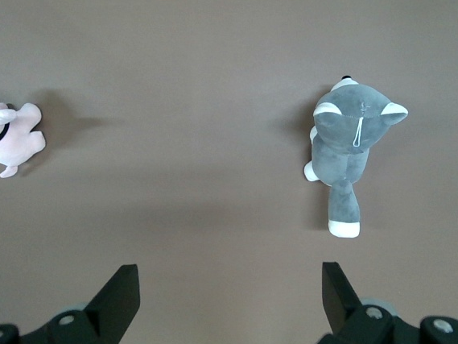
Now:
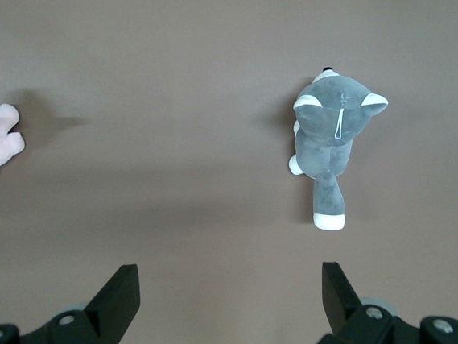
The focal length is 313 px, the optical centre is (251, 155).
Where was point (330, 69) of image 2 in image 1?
[349, 78]
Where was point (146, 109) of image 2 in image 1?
[165, 112]
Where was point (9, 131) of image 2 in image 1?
[31, 130]
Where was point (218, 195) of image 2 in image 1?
[233, 199]
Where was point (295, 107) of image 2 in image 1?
[315, 114]
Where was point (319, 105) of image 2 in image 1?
[339, 113]
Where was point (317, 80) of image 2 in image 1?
[336, 88]
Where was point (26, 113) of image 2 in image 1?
[48, 112]
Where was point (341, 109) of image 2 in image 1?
[361, 118]
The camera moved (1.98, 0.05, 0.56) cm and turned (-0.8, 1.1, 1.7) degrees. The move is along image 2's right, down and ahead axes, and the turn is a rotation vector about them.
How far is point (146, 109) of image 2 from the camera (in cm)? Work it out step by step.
In image 1: (165, 112)
Lens distortion: small
With the camera's turn undone = (165, 112) rotated by (0.8, -1.1, -1.7) degrees = (157, 110)
Parallax in x = 157 − 146 = 11 px
Pixels from centre = 157 − 251 = -94 px
Depth = (focal length × move right − pixels from centre × move ahead) / parallax = (313 × 1.98 − (-94) × 0.56) / 11 = (619.74 − (-52.64)) / 11 = 672.38 / 11 = 61.1 cm
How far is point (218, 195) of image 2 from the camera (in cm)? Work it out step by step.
In image 1: (233, 199)
Lens distortion: small
With the camera's turn undone = (233, 199) rotated by (0.8, -1.1, -1.7) degrees = (228, 195)
Parallax in x = 228 − 218 = 10 px
Pixels from centre = 228 − 251 = -23 px
Depth = (focal length × move right − pixels from centre × move ahead) / parallax = (313 × 1.98 − (-23) × 0.56) / 10 = (619.74 − (-12.88)) / 10 = 632.62 / 10 = 63.3 cm
